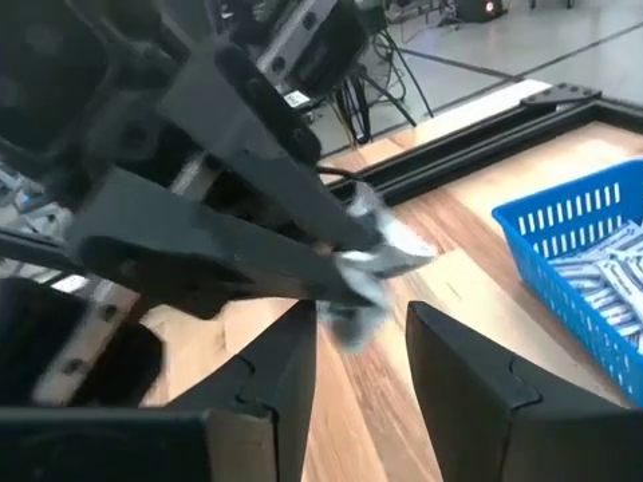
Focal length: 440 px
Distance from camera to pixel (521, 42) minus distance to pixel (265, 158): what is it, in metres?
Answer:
That's about 3.129 m.
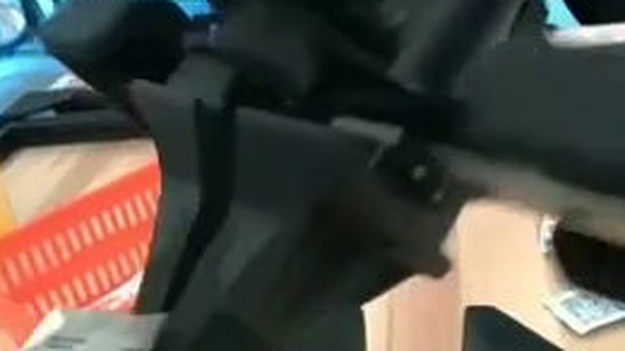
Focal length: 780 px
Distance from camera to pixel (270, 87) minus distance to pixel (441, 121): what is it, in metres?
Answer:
That's about 0.029 m.
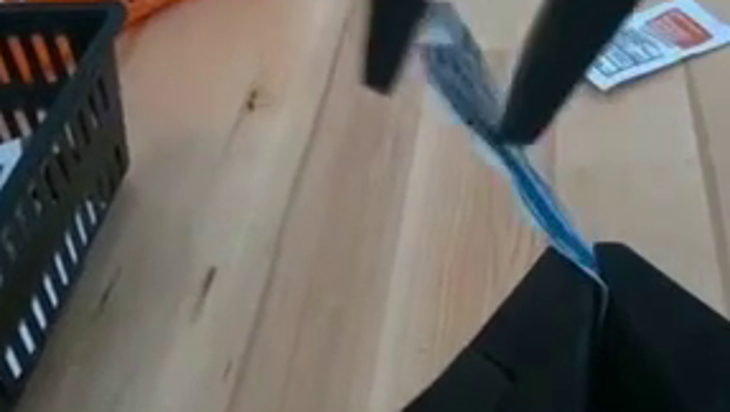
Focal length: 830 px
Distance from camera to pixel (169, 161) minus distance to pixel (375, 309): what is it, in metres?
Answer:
That's about 0.054 m.
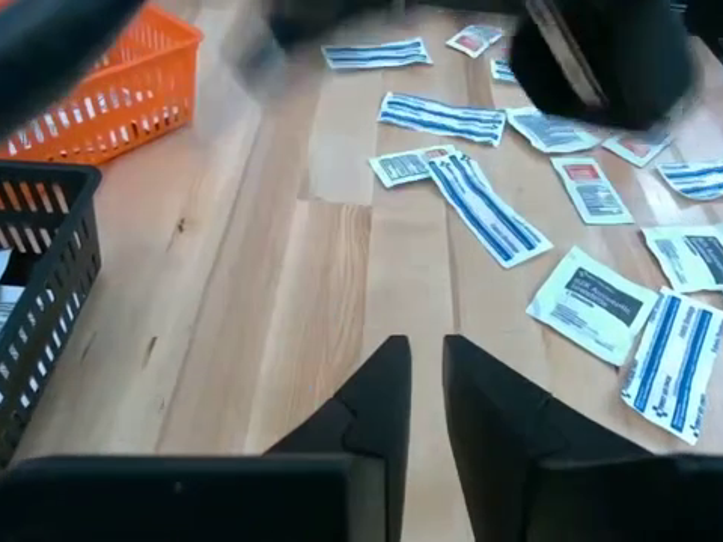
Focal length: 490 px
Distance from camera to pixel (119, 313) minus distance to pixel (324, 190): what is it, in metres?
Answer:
That's about -0.063 m.
